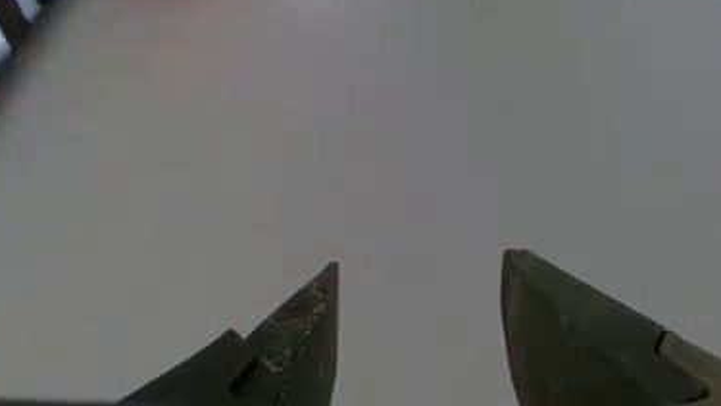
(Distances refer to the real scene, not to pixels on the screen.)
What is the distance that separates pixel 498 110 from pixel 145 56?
0.885 feet

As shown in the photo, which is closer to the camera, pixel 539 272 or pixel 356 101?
pixel 539 272

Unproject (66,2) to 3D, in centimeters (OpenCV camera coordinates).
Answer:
(-26.2, -17.8, 53.8)

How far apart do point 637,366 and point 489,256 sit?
0.21 metres

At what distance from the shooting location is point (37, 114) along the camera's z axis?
0.44 metres

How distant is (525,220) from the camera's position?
28.5 centimetres

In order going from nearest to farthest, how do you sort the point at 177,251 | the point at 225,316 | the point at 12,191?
the point at 225,316 → the point at 177,251 → the point at 12,191

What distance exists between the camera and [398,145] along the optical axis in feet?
1.09

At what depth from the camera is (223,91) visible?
0.40 m

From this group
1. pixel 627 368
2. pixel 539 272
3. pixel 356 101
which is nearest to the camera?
pixel 627 368

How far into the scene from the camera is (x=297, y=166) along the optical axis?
343 millimetres

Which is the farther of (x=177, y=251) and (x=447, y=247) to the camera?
(x=177, y=251)

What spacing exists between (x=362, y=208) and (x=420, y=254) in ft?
0.14

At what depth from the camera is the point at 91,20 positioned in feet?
1.66

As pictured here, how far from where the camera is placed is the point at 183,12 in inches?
18.65

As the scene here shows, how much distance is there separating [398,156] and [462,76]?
2.57 inches

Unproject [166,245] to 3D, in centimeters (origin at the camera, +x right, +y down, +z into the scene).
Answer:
(-10.5, 2.3, 33.5)

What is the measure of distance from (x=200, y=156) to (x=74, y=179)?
8.8 cm

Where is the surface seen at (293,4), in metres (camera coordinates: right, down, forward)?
(-0.049, -0.143, 0.441)

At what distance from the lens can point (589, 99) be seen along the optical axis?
318 mm

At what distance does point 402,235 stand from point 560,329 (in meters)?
0.22

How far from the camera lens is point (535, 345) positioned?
88 millimetres
